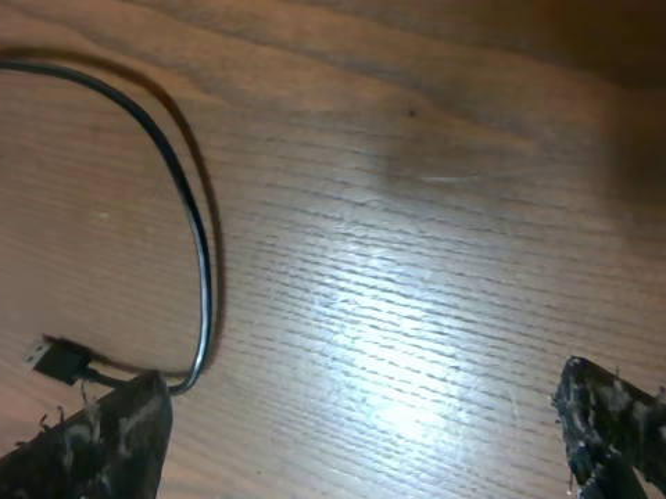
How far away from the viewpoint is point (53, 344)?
22.9cm

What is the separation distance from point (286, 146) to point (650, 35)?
0.106 m

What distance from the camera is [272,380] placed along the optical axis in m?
0.186

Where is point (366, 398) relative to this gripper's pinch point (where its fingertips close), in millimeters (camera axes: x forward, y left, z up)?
(76, -9, -22)

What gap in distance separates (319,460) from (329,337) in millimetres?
60

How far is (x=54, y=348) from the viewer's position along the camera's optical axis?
8.86 inches

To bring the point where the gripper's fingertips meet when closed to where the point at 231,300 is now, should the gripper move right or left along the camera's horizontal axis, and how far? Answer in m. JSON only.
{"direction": "left", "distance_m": 0.044}

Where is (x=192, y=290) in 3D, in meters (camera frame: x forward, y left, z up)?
(0.187, 0.058, -0.017)

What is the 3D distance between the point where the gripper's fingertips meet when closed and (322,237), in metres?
0.074

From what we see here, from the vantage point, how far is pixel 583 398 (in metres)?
0.083

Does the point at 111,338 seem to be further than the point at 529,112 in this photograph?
Yes

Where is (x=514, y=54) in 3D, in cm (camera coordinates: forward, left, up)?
(11.9, -4.9, 5.3)

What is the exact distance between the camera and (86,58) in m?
0.172

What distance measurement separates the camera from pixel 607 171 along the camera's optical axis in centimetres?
11.9

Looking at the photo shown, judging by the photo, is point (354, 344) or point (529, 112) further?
point (354, 344)

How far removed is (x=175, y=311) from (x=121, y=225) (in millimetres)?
42

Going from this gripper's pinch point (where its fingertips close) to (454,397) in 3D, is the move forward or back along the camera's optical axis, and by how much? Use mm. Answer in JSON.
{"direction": "forward", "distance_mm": 62}

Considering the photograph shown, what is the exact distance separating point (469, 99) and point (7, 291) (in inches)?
9.46

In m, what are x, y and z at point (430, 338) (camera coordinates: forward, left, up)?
(0.154, -0.034, -0.031)

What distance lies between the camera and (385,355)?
16.2cm

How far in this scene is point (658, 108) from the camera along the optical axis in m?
0.110

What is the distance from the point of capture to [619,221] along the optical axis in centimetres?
12.1

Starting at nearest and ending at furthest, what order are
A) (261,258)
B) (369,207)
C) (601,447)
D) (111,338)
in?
(601,447)
(369,207)
(261,258)
(111,338)

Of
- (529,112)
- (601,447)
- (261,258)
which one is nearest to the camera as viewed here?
(601,447)

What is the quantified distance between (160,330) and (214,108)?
0.102 metres

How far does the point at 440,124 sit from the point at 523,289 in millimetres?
57

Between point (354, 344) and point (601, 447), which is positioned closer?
point (601, 447)
